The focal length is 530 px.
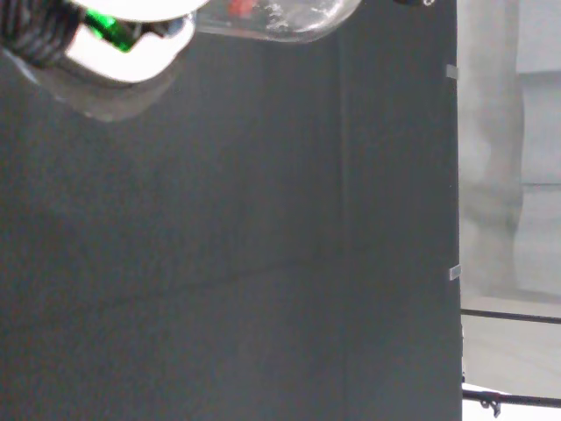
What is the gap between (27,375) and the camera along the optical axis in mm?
301

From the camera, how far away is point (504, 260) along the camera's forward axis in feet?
3.545

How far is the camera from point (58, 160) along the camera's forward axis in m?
0.313

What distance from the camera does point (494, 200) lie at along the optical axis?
3.557 ft

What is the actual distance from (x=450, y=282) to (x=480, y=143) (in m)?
0.409

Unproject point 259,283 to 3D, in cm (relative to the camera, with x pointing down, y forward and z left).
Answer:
(6.1, 45.0, 2.0)

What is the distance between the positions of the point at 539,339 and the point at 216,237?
1578 mm

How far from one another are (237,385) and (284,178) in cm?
17.9

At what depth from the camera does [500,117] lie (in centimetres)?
102.6

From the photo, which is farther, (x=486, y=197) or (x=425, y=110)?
(x=486, y=197)

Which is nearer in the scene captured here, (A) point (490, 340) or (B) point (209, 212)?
(B) point (209, 212)

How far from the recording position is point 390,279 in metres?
0.630

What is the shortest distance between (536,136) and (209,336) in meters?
0.822

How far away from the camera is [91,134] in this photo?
0.329 meters

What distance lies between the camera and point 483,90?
1024 mm

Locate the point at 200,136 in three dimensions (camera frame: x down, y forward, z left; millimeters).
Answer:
(-56, 397, 61)

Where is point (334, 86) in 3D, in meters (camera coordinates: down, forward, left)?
(-0.125, 0.534, -0.051)

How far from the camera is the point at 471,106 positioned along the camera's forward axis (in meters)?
1.047

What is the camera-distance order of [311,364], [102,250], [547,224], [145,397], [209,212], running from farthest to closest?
[547,224] > [311,364] > [209,212] > [145,397] > [102,250]

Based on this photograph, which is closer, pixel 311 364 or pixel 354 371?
pixel 311 364

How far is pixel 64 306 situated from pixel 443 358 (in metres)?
0.577

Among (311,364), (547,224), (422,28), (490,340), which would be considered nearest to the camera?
(311,364)

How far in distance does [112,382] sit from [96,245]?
0.089 meters
